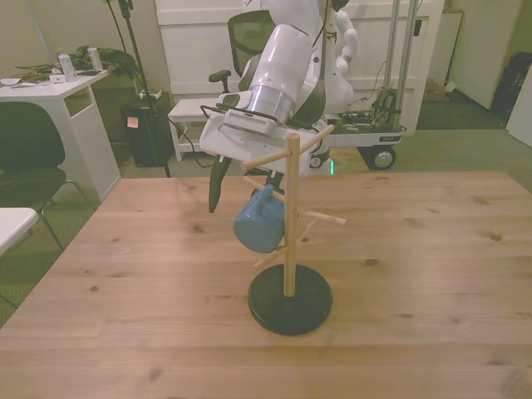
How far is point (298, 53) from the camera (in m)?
0.55
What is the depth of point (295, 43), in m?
0.55
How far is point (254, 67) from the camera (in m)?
0.60
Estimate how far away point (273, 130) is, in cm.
55.3
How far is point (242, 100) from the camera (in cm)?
55.7
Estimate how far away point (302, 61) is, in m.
0.56
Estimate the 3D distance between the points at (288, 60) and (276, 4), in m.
0.25
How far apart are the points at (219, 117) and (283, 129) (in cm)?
11.8
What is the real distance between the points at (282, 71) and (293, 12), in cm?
23.8
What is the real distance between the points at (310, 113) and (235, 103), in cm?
16.9
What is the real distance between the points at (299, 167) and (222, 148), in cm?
14.2
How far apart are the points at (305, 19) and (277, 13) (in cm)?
6.7
